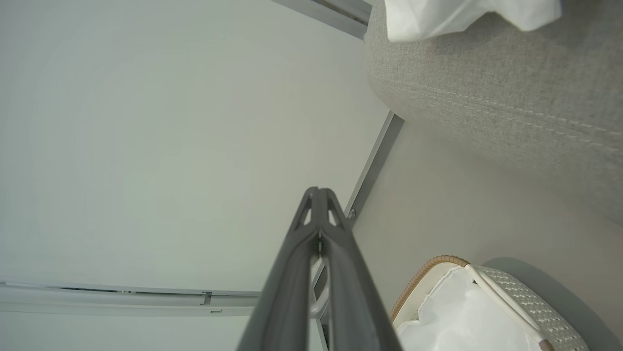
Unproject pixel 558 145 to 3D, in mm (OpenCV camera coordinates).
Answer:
(149, -18, 136)

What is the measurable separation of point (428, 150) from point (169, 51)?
2.236ft

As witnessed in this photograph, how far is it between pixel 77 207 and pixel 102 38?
46.5 cm

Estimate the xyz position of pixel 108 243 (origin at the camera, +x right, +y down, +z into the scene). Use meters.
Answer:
(-0.623, 0.213, 0.719)

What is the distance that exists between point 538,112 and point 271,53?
0.555 metres

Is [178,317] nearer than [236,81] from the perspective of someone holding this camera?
No

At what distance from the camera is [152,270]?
2.622 ft

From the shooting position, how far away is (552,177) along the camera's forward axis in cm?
15.9

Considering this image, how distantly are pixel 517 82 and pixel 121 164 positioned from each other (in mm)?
786

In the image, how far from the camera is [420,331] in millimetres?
447

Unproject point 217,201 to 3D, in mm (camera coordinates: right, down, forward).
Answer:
(-284, 82, 728)

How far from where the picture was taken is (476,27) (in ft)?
0.556

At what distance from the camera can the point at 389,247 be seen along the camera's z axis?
71.4 centimetres

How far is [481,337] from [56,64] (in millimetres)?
993

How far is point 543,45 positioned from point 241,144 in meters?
0.624

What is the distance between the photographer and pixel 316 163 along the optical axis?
736 mm

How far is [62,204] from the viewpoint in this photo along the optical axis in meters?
0.633

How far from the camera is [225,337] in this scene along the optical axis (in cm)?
72.9

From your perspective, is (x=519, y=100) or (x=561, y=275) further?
(x=561, y=275)

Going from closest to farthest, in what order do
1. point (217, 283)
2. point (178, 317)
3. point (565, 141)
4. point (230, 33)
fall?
point (565, 141) < point (230, 33) < point (178, 317) < point (217, 283)

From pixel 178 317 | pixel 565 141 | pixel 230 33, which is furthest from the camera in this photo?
pixel 178 317

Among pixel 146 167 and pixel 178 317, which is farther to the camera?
pixel 178 317

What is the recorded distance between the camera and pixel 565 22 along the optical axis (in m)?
0.116
